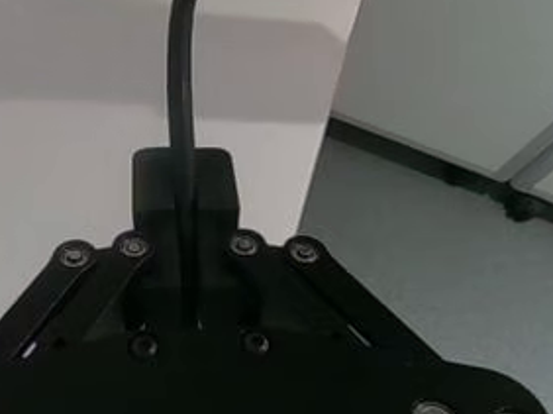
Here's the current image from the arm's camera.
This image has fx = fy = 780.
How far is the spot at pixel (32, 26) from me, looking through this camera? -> About 1.2 ft.
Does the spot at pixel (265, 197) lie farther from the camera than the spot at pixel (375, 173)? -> No.
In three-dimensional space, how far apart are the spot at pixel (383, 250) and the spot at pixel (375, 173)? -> About 0.5 ft.
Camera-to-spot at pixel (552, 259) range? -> About 5.1 ft.
